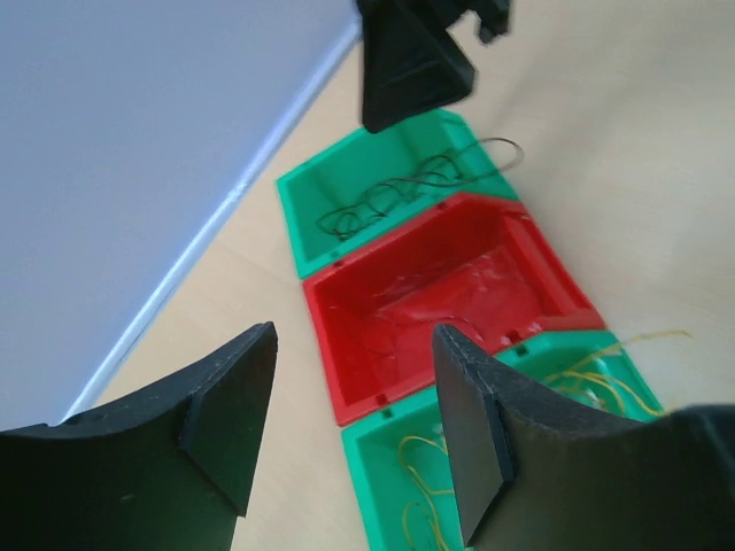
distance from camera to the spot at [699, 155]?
About 0.338 metres.

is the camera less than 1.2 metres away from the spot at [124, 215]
Yes.

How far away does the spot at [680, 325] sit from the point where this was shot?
About 0.296 metres.

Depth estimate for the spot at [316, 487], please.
About 0.356 metres.

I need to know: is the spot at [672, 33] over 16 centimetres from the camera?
Yes.

